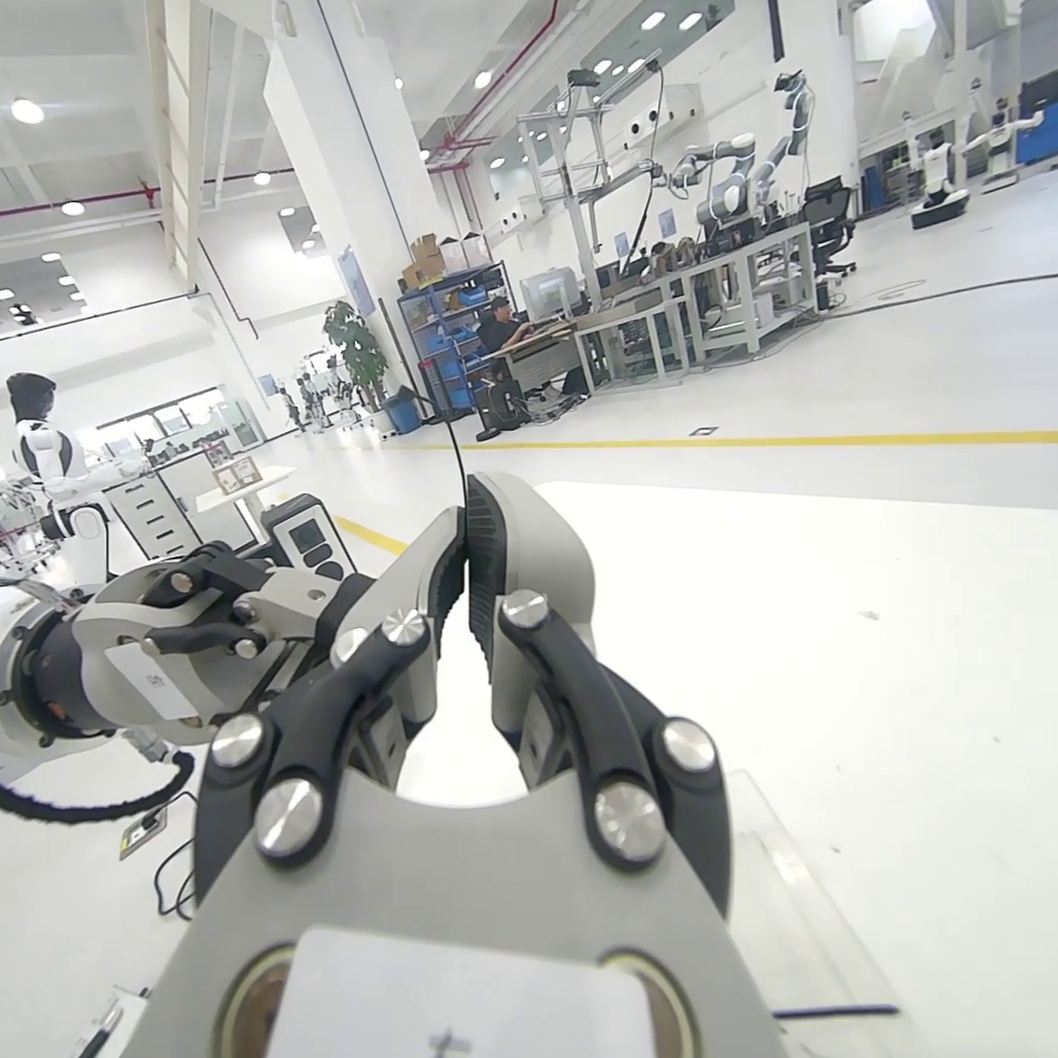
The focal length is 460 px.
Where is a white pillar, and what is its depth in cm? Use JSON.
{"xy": [343, 123], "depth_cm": 410.9}
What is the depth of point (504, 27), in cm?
509.7
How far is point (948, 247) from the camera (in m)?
3.988
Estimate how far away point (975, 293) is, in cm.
286.5
